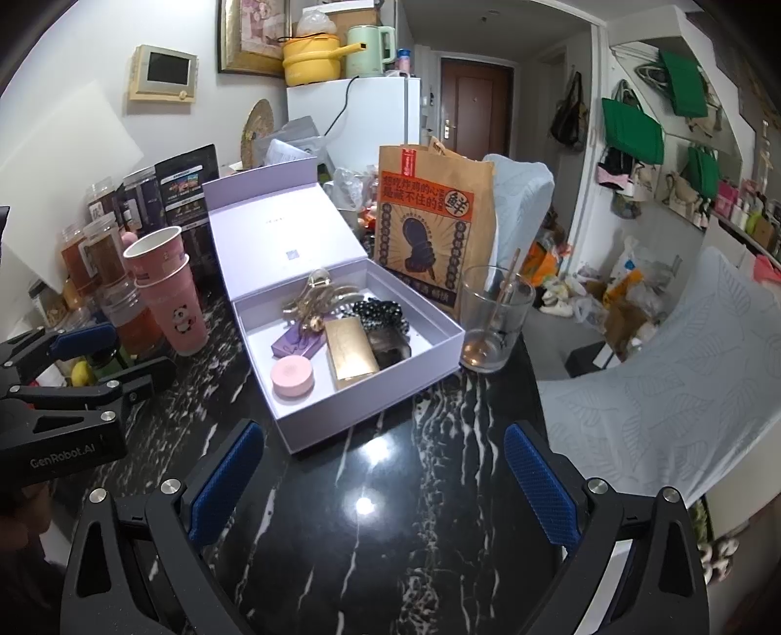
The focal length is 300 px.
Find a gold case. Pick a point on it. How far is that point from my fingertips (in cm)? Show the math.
Where the fingertips would meet: at (387, 416), depth ≈ 12.9 cm
Gold case: at (349, 349), depth ≈ 33.0 cm
Forward = object depth − fingertip depth = 33.0 − 12.9 = 20.1 cm
Right of the fingertips ≈ -4.0 cm
Down from the fingertips ≈ -1.9 cm
Straight-line distance = √(forward² + right² + down²) = √(20.1² + (-4.0)² + (-1.9)²) = 20.6 cm
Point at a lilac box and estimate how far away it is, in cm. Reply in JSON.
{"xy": [372, 406], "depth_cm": 30.4}
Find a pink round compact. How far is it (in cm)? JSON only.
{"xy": [292, 374], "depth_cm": 32.4}
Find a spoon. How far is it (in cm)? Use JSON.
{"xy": [506, 286], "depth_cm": 34.4}
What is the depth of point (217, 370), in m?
0.361
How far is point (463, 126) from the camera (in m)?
3.019
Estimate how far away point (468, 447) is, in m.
0.281
